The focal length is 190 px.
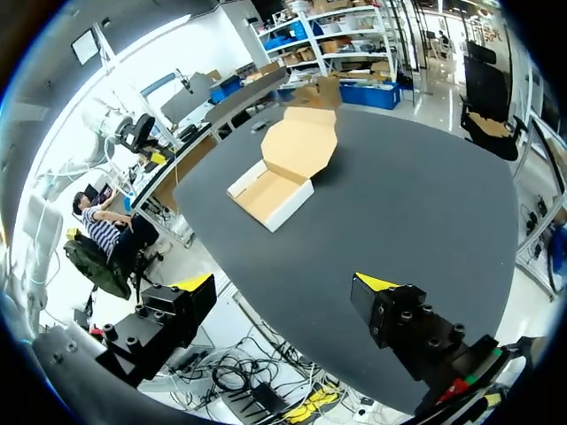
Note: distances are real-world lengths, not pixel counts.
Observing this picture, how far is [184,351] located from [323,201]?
43.33 inches

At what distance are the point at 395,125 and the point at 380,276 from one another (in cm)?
48.2

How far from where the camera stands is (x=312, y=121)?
426mm

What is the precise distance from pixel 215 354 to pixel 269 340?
368 mm

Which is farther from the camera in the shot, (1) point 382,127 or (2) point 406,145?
(1) point 382,127

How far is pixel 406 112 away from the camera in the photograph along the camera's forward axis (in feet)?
5.451

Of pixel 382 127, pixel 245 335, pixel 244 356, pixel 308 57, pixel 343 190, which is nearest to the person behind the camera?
pixel 343 190

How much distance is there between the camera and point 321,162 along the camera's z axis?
386 mm

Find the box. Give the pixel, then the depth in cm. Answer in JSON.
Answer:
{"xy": [270, 196], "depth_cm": 48.0}

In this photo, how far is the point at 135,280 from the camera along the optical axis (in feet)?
4.564

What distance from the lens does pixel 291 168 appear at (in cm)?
44.8

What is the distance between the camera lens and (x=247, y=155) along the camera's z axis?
2.183 ft

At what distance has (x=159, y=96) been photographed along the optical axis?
2.177 metres

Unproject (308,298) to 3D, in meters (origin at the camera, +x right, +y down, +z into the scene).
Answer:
(0.040, 0.148, 0.297)

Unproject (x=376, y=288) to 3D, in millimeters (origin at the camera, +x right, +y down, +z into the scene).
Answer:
(48, 39, 84)

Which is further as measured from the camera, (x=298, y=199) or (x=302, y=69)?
(x=302, y=69)

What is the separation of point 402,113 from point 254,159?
2092 mm

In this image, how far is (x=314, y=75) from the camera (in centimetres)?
235.3
